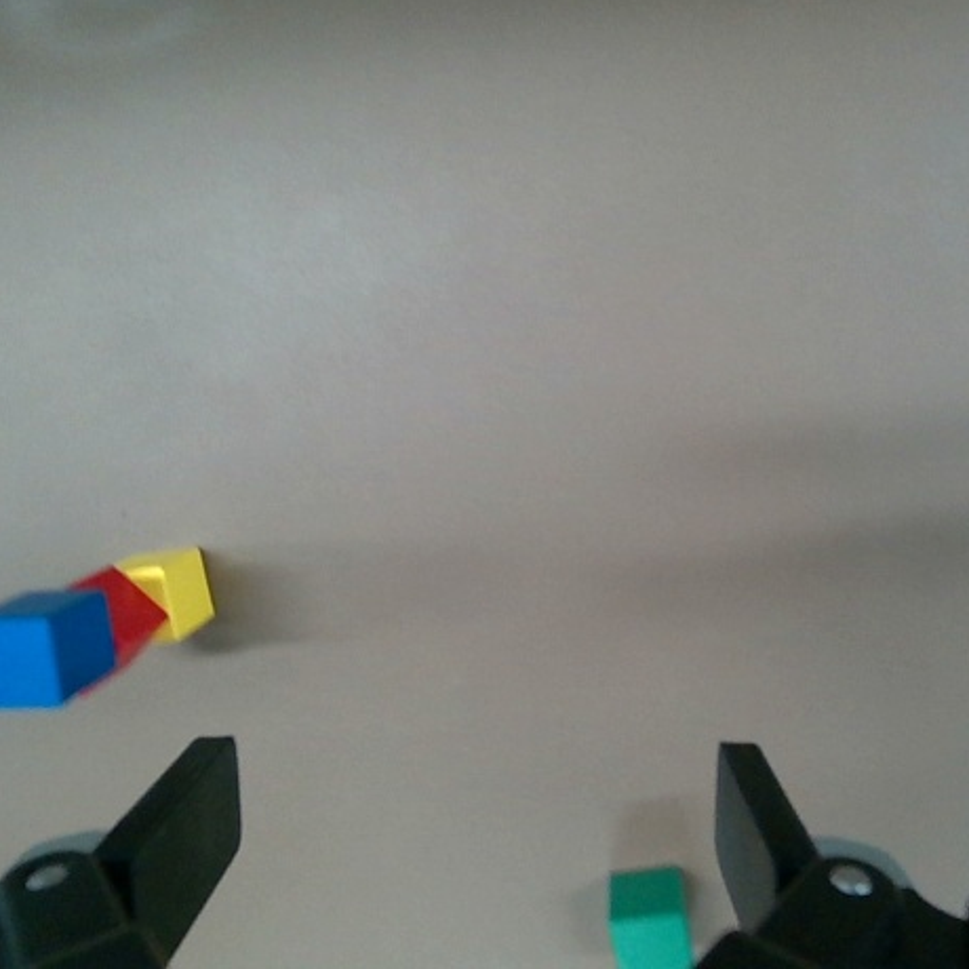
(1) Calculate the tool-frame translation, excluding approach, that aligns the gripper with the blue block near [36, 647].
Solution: Move the gripper 24.0 centimetres to the left and 5.9 centimetres down.
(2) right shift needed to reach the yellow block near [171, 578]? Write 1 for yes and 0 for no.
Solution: 0
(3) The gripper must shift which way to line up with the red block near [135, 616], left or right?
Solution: Left, I think.
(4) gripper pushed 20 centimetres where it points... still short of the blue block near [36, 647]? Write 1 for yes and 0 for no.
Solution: 1
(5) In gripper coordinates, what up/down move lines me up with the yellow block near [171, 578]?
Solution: Go 5.2 centimetres down.
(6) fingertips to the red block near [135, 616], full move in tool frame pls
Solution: Measured from the fingertips in the gripper's frame, the red block near [135, 616] lies 22.9 centimetres to the left, 6.7 centimetres down and 31.9 centimetres forward.
